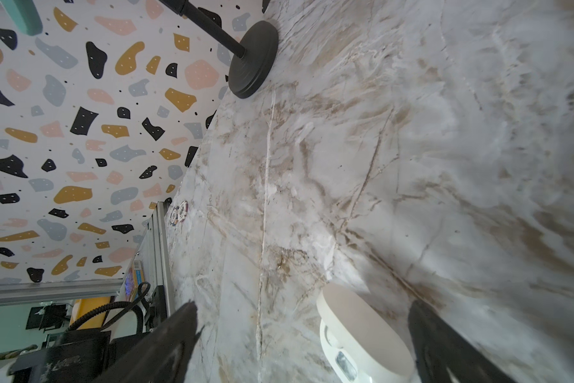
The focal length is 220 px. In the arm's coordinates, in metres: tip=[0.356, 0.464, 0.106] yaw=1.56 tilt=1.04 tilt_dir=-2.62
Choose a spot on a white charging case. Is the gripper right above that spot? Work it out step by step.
White charging case: pixel (368, 355)
Spot straight below the gripper: (347, 306)
Error right in the picture ~ 0.013 m
Error up in the picture ~ -0.019 m
Picture right, in the arm's axes = (cos(yaw), sin(yaw)) = (cos(1.56), sin(1.56)) = (0.011, 1.000)
Picture up, in the arm's axes = (-sin(yaw), cos(yaw)) = (-1.000, 0.011)
Move = error right * picture right + error up * picture up = 0.013 * (0.011, 1.000) + (-0.019) * (-1.000, 0.011) = (0.019, 0.013) m
Target = tip + move = (0.356, 0.464) + (0.019, 0.013) = (0.375, 0.477) m
Distance to move = sqrt(0.019**2 + 0.013**2) = 0.023 m
Lined up (within 0.02 m)? 0.023 >= 0.02, so no
